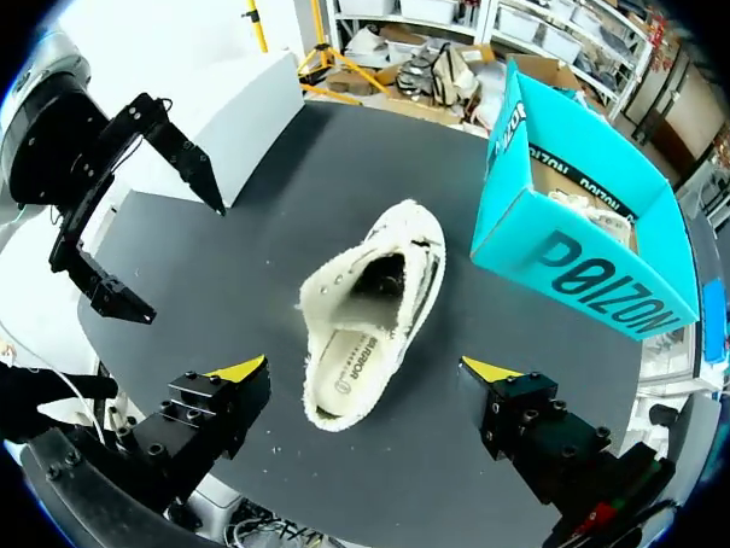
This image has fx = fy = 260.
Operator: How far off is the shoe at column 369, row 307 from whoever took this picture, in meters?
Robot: Approximately 0.239 meters.
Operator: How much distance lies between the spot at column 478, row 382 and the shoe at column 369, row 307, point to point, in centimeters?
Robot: Estimated: 16.1 centimeters.
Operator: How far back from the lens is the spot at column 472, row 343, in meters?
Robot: Looks like 0.275 meters.
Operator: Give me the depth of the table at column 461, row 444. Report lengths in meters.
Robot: 0.233 meters from the camera.
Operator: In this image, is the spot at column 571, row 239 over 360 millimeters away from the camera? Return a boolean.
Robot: false
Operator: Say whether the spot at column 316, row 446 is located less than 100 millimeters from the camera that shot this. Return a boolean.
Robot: false
